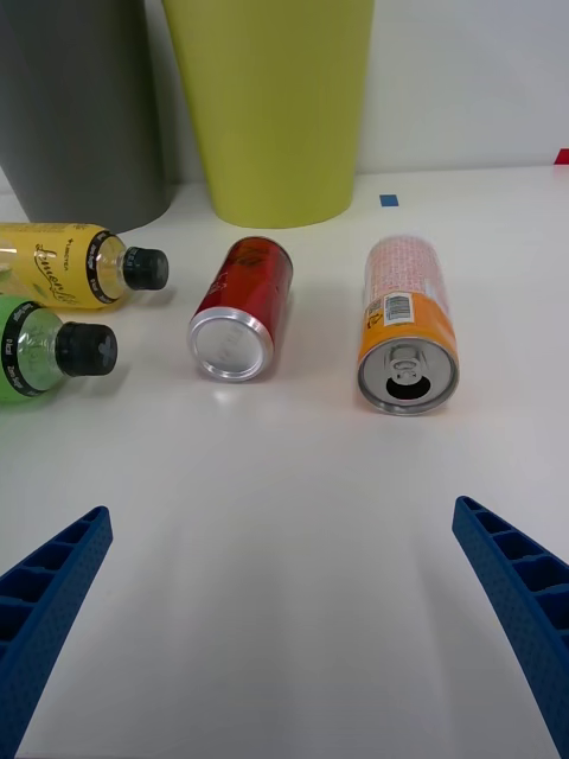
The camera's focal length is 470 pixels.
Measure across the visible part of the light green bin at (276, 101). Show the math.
Real span ≈ 16.4 cm
Edge pixels: (190, 114), (360, 114)
Apparent span = 360 - 190 = 170 px
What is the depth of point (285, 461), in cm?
23.8
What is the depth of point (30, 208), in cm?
48.4
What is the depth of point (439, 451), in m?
0.24
